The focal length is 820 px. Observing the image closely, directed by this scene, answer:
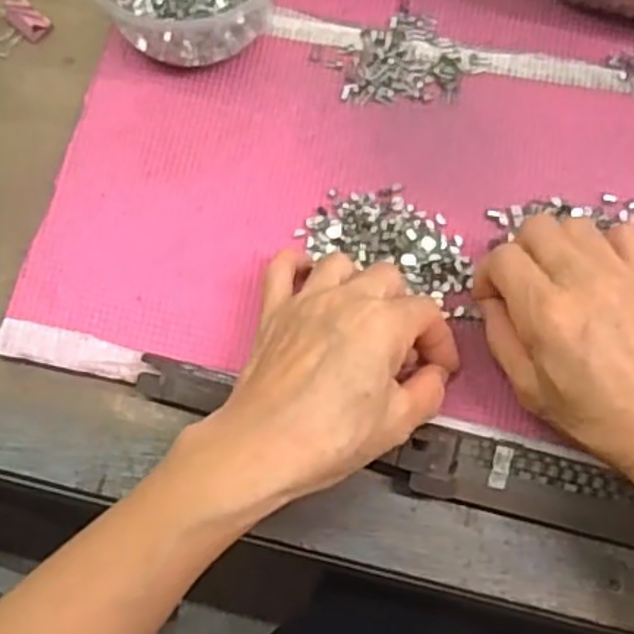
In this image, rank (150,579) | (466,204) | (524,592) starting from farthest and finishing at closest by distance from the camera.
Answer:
1. (466,204)
2. (524,592)
3. (150,579)

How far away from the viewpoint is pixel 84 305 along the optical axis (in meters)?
0.422

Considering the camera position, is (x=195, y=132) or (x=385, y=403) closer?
(x=385, y=403)

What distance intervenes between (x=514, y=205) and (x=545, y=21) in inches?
4.82

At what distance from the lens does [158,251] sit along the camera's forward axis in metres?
0.436

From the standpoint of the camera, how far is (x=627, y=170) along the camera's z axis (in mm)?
458

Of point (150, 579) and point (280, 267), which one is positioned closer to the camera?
point (150, 579)

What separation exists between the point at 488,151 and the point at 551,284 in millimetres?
130

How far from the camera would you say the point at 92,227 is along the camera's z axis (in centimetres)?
43.9

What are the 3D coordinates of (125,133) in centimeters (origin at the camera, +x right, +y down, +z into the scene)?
(-10.8, -10.1, 45.9)

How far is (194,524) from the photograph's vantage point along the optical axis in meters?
0.311

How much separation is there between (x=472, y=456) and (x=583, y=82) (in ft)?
0.759

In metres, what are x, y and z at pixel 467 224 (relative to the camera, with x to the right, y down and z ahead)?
(0.080, -0.048, 0.442)

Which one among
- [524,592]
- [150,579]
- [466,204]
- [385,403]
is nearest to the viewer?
[150,579]

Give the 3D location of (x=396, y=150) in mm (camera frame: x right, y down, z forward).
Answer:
(43, -91, 460)

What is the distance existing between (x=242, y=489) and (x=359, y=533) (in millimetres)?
105

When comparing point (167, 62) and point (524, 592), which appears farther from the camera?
point (167, 62)

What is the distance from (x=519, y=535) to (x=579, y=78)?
10.24 inches

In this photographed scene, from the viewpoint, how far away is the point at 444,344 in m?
0.398

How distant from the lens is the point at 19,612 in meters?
0.312

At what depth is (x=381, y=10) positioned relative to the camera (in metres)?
0.491

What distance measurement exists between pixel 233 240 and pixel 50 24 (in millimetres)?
184

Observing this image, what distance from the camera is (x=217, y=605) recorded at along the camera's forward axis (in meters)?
1.047
